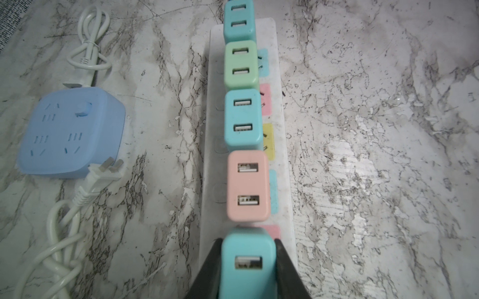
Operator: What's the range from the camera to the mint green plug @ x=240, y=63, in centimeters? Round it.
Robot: roughly 12 cm
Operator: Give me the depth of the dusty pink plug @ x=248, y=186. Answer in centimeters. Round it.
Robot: roughly 10 cm
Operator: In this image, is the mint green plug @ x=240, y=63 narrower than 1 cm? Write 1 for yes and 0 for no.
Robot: 0
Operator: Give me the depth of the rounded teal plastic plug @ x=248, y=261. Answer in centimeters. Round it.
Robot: roughly 8 cm
